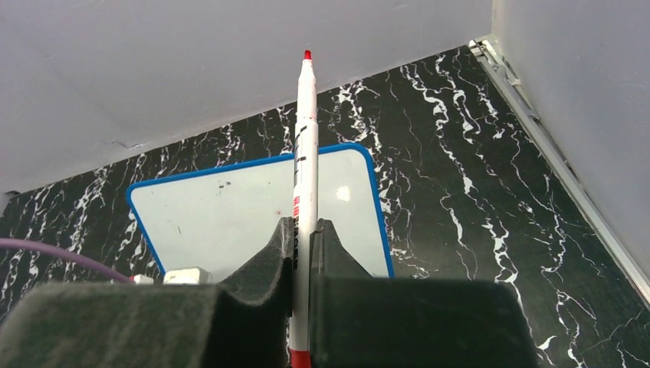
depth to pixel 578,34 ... 39.6 cm.
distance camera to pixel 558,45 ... 43.7 cm.
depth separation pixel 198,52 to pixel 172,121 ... 11.3 cm.
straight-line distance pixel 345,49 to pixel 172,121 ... 39.7 cm.
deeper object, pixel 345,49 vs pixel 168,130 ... Pixel 168,130.
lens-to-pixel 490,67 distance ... 58.7 cm.
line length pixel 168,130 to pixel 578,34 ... 73.9 cm.
